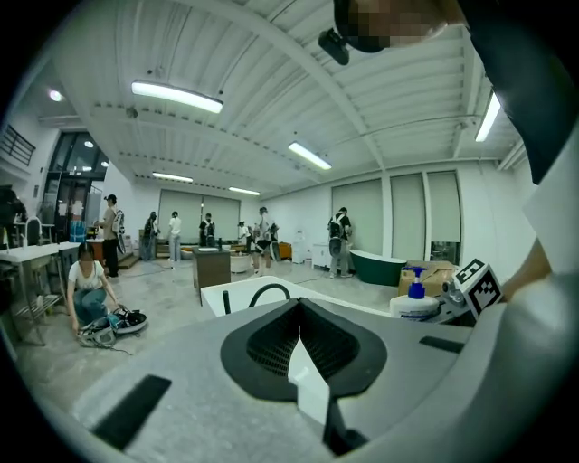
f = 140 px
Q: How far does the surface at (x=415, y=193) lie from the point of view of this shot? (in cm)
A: Looks like 254.9 cm.
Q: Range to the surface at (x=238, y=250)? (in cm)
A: 532.6 cm from the camera.
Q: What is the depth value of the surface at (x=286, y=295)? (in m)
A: The depth is 0.657 m.
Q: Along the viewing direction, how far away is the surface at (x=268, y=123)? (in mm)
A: 1941 mm.
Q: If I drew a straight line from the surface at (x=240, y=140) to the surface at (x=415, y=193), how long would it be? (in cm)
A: approx 406.3 cm
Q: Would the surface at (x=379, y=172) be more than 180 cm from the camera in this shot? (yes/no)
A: yes
